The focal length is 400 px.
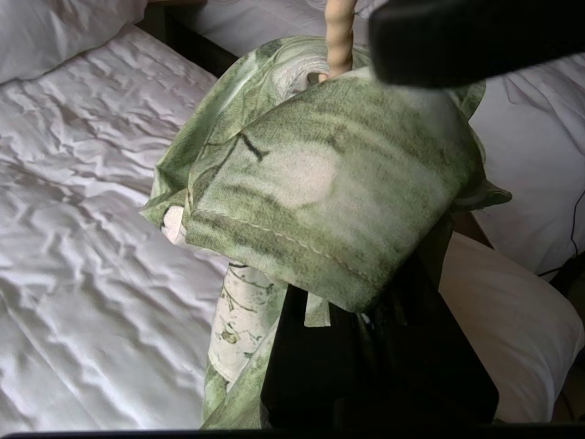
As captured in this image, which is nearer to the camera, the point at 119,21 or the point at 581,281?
the point at 119,21

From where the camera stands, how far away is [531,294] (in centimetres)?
56.4

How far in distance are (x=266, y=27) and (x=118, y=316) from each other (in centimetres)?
133.7

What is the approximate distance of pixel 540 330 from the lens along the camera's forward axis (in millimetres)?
525

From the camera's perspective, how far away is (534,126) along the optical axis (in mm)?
984

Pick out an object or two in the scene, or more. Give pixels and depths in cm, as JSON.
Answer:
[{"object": "wrinkled sheet", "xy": [43, 244], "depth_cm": 51.6}, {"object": "pillow", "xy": [517, 322], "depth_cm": 52.5}]

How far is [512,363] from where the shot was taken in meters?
0.48

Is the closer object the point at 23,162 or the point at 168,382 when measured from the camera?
the point at 168,382

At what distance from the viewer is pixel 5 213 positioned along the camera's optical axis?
1.780 feet

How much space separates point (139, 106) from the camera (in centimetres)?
78.0

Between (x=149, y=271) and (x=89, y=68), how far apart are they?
1.876ft

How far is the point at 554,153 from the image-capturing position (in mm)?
977

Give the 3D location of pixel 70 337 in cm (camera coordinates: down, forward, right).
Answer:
(12.9, 43.5, -24.2)

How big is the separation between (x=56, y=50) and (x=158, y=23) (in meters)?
1.00

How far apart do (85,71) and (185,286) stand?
23.65 inches

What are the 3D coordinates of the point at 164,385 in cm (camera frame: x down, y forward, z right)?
(17.2, 40.8, -13.3)

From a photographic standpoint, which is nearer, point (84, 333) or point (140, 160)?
point (84, 333)

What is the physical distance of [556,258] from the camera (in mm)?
1024
